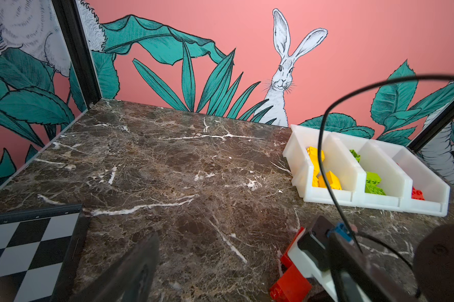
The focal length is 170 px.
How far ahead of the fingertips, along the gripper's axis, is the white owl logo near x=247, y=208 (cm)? not in frame
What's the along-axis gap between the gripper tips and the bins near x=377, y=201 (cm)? 21.3
